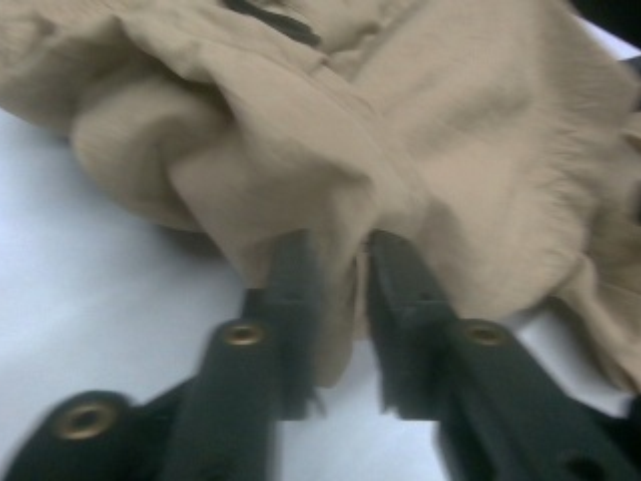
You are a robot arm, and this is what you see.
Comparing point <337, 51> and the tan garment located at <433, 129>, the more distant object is point <337, 51>.
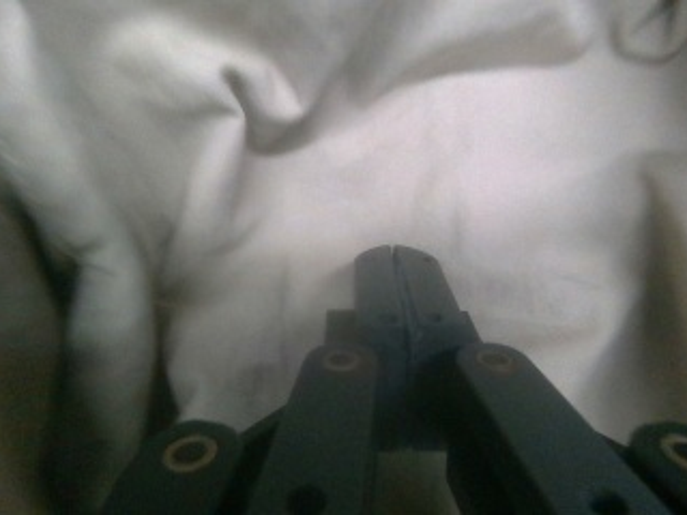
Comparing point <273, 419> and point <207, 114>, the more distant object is point <207, 114>.
